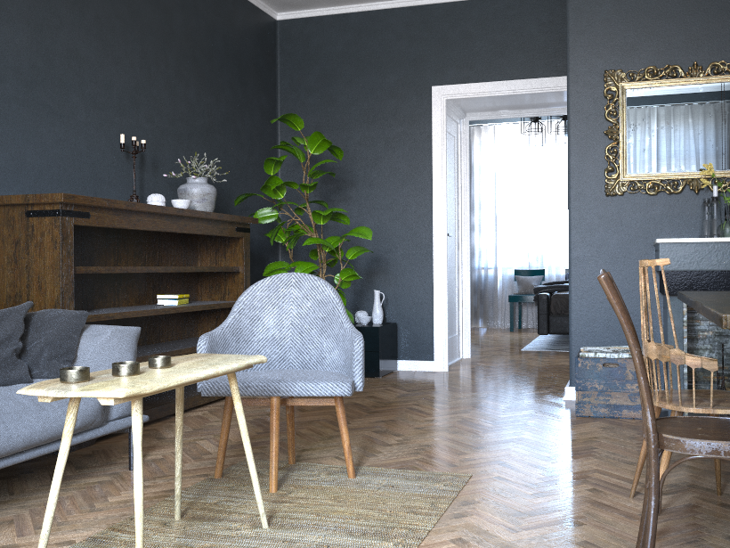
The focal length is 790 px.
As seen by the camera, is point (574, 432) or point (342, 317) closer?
point (342, 317)

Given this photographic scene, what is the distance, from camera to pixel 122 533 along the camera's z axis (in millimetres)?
2510

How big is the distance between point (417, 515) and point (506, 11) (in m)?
4.61

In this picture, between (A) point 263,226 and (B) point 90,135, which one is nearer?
(B) point 90,135

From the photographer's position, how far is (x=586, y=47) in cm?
483

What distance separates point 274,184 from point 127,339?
2.26 meters

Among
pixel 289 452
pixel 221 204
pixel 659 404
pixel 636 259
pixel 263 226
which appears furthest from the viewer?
pixel 263 226

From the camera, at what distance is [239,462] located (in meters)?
3.40

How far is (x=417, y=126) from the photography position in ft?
20.9

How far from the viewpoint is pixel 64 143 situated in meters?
4.24

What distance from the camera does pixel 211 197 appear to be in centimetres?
496

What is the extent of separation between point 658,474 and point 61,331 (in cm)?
224

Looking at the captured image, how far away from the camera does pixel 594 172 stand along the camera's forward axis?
15.8 feet

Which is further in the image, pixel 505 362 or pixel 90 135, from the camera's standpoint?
pixel 505 362

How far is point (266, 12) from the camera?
21.5ft

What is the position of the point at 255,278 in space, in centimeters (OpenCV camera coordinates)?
(-87, 3, 635)

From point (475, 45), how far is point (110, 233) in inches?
128

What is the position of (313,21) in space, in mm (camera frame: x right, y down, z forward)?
(-429, -2120, 6640)

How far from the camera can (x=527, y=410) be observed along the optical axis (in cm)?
453

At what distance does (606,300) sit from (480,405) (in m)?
1.02

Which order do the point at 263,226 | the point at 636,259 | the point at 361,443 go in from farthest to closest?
the point at 263,226
the point at 636,259
the point at 361,443

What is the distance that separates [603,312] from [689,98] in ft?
4.52

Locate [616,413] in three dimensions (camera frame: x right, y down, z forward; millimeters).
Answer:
(1362, 752, 4235)
